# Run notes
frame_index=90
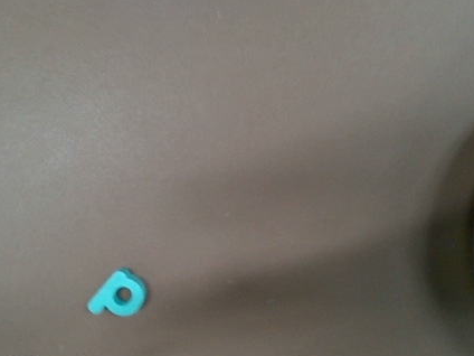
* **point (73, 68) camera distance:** 0.24 meters
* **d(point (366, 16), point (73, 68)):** 0.16 meters
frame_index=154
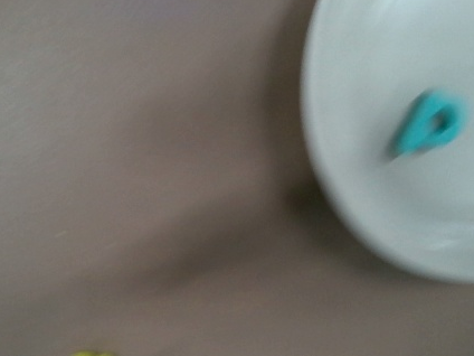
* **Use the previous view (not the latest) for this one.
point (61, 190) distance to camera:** 0.24 meters
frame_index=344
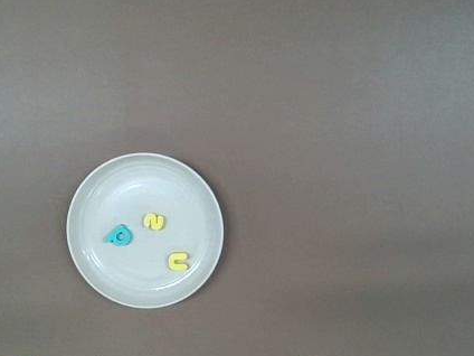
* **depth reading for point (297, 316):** 0.57 meters
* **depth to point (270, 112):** 0.55 meters
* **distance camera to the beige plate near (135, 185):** 0.55 meters
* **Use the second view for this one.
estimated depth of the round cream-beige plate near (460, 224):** 0.24 meters
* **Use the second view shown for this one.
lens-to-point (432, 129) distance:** 0.23 meters
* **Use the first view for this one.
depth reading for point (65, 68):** 0.24 meters
